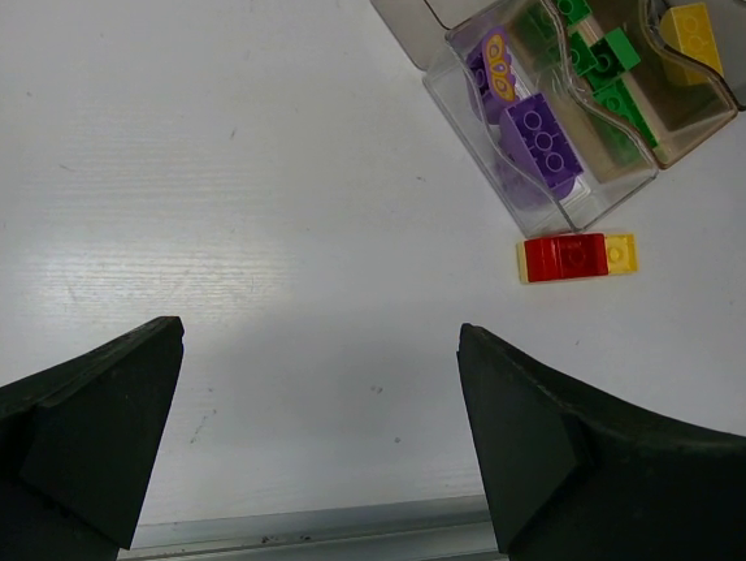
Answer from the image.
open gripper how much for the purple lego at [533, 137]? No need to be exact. 4 centimeters.
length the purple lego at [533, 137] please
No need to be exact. 8 centimeters.
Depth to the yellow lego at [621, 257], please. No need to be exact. 40 centimeters.
